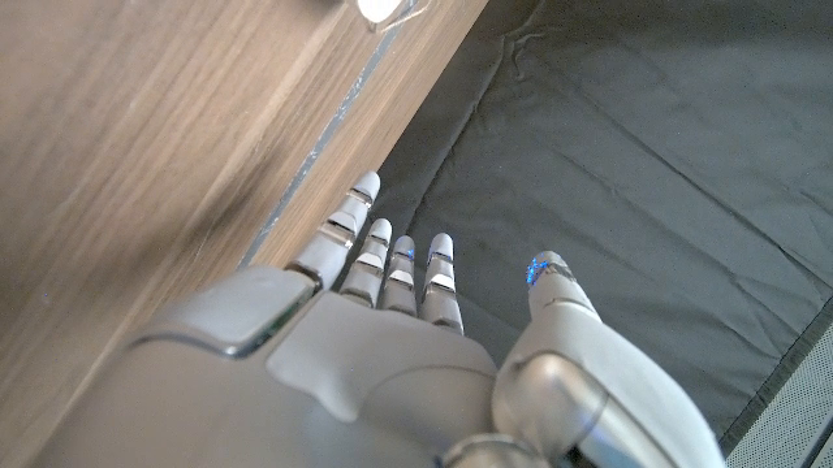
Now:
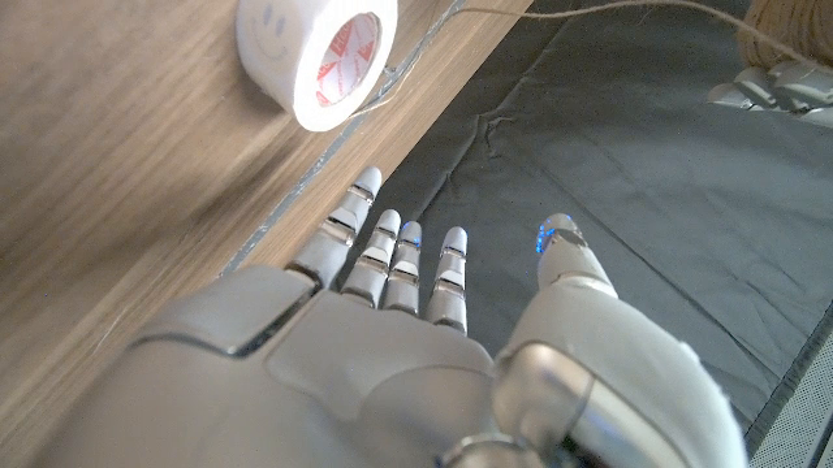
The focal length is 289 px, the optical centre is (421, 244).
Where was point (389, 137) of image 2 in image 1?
[416, 62]
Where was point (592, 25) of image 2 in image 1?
out of view
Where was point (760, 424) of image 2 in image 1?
[804, 334]
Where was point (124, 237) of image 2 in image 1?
[214, 147]
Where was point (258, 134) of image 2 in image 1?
[310, 44]
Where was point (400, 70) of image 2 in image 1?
out of view
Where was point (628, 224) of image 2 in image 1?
[669, 139]
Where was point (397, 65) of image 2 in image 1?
out of view
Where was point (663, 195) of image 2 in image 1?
[711, 103]
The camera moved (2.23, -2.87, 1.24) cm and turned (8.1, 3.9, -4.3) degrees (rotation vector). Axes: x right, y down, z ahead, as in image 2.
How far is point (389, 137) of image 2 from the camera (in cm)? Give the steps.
In image 1: (416, 62)
Lens distortion: small, but non-square pixels can throw off triangulation
Depth ~ 36.1 cm
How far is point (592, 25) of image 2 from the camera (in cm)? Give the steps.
In image 1: out of view, so can't triangulate
Depth ~ 59.4 cm
